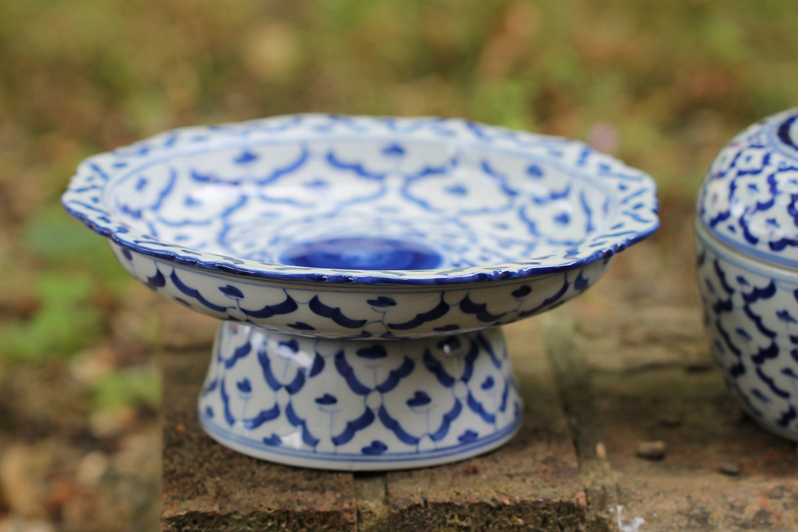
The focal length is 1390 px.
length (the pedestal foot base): 4.1 inches
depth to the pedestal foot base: 17.5 inches
